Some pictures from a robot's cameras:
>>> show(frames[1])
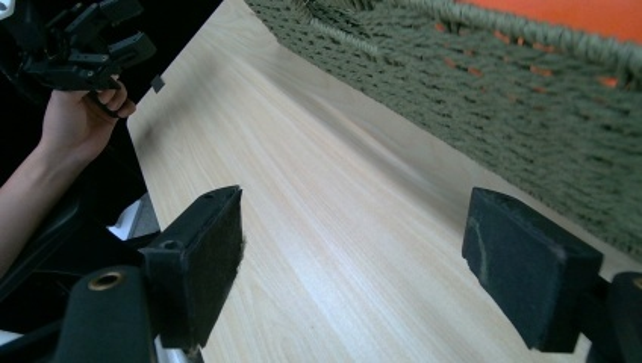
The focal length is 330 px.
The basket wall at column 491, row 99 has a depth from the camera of 13.5 centimetres.
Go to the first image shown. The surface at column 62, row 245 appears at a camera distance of 45.8 centimetres.
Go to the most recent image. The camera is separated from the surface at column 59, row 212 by 43.3 centimetres.
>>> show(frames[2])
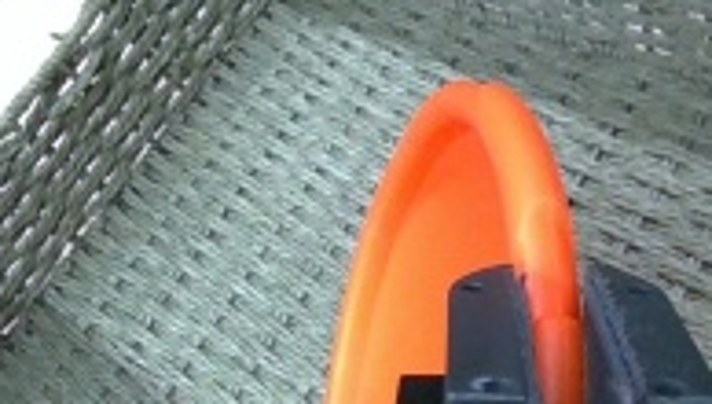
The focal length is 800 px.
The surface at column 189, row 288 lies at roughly 32.9 centimetres from the camera.
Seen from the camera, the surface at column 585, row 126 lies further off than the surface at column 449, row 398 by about 20.4 centimetres.
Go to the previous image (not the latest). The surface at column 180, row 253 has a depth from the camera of 6.4 centimetres.
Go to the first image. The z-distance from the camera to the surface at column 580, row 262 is 6.3 centimetres.
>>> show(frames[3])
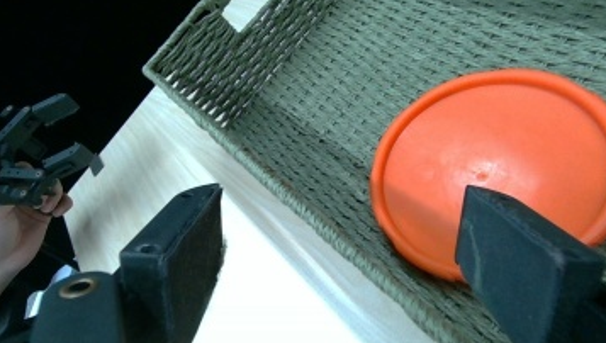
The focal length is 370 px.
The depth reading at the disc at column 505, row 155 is 23.7 centimetres.
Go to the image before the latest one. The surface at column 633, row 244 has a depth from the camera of 25.3 centimetres.
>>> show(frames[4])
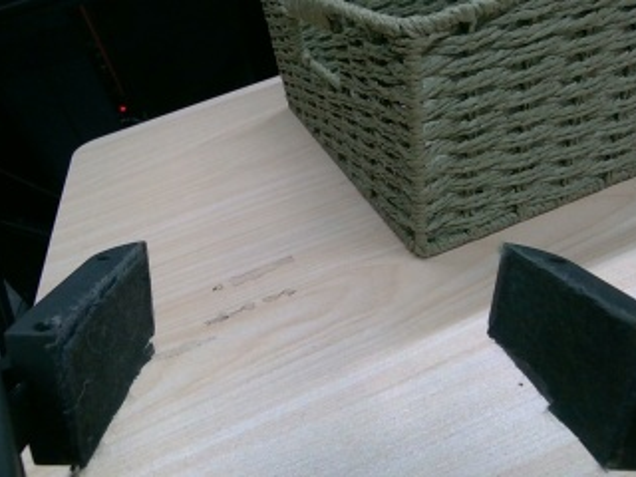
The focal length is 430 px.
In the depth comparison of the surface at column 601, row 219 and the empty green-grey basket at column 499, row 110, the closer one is the empty green-grey basket at column 499, row 110.
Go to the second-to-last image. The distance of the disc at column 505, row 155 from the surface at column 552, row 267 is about 19.2 centimetres.
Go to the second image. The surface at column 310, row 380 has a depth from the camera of 28.5 centimetres.
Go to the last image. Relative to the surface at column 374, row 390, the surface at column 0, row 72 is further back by 86.0 centimetres.
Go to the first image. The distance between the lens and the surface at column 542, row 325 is 6.9 centimetres.
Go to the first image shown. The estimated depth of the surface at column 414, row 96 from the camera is 19.7 centimetres.
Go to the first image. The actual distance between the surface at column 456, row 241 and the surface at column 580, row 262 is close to 13.7 centimetres.
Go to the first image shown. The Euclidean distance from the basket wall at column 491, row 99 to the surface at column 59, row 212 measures 51.7 centimetres.
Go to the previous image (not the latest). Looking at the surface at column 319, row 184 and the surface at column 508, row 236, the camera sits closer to the surface at column 508, row 236.
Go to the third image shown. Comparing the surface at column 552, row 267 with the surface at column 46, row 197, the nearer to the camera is the surface at column 552, row 267.
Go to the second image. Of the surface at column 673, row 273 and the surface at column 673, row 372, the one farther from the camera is the surface at column 673, row 273.
